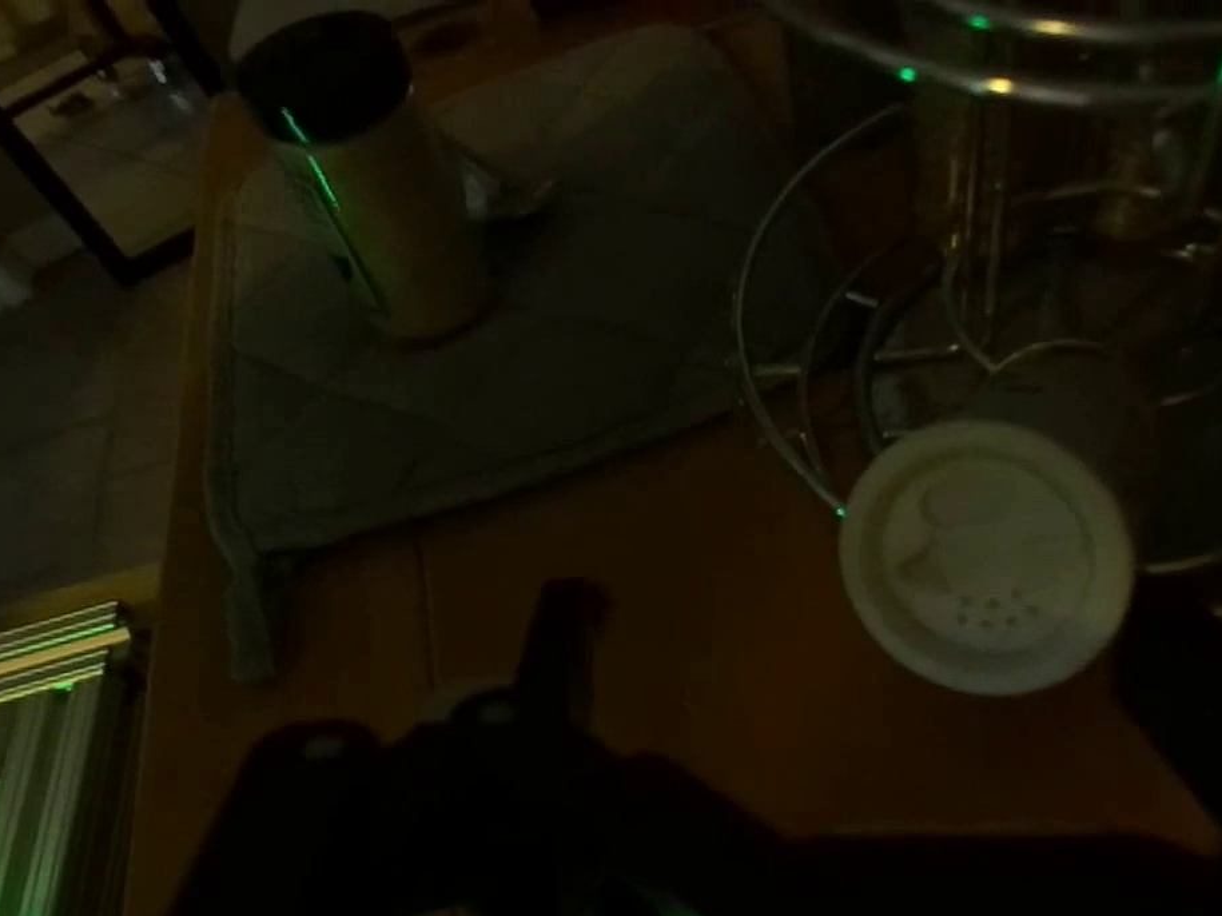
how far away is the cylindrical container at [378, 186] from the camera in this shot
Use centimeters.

By my estimate, the cylindrical container at [378, 186] is 26.9 cm from the camera.

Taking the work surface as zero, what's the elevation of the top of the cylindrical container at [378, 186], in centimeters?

Measured up from the work surface, the highest point of the cylindrical container at [378, 186] is at 9.3 cm.

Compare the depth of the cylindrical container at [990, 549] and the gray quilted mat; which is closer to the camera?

In the comparison between the cylindrical container at [990, 549] and the gray quilted mat, the closer to the camera is the cylindrical container.

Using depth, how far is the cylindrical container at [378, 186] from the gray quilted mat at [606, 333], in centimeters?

The gray quilted mat at [606, 333] lies at a distance from the cylindrical container at [378, 186] of about 7.7 cm.

